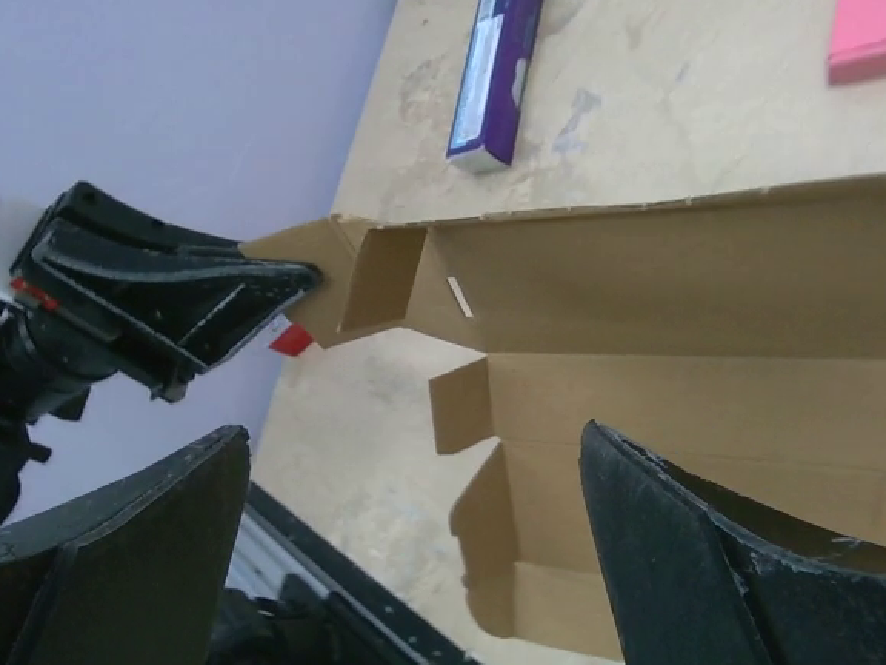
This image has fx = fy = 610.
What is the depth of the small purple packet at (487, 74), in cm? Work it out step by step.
Physical size ≈ 5.8 cm
Opposite edges: (463, 70), (523, 82)
Size in pixels = √((523 - 463)² + (82 - 70)²) = 61 px
Depth = focal length × physical size / size in pixels = 610 × 5.8 / 61 = 58.0 cm
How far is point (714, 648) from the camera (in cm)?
8.2
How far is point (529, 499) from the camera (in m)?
0.331
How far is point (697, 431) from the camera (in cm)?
26.4
